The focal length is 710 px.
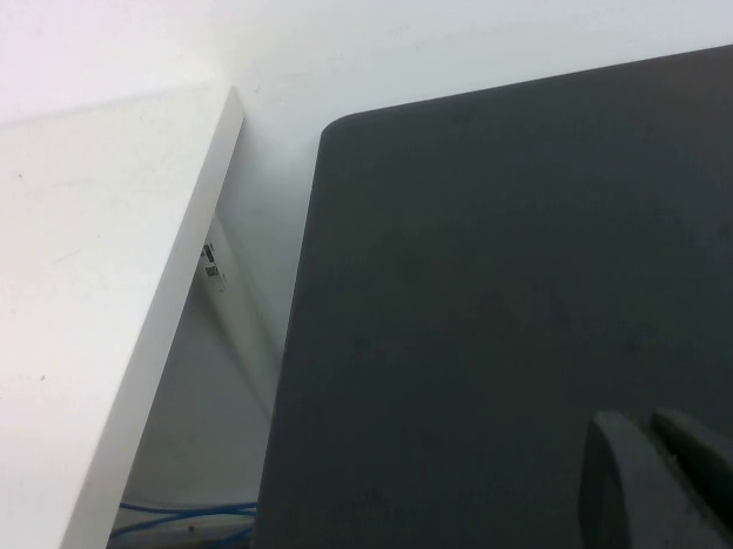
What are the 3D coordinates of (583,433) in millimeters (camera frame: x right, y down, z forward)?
(104, 76, 343)

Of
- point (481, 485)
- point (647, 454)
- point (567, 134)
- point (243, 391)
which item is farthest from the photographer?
point (243, 391)

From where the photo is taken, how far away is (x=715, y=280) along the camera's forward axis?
398 millimetres

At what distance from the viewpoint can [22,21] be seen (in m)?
0.668

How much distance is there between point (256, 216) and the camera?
2.480ft

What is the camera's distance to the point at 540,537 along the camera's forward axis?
1.007 feet

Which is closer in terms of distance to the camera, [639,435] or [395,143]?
[639,435]

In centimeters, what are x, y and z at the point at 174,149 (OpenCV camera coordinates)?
(-17.1, -11.2, 64.1)

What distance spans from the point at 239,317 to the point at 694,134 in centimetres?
47.3

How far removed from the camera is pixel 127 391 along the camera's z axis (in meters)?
0.426

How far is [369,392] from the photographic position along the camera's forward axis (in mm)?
391

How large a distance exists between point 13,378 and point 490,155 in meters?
0.365

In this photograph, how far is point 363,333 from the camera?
42.7 cm

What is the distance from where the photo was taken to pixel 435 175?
0.544 metres

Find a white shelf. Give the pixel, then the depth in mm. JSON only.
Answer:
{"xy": [82, 320], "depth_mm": 476}

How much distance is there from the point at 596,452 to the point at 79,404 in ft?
1.211

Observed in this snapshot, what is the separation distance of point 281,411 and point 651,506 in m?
0.325

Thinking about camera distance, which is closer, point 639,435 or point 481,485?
point 639,435
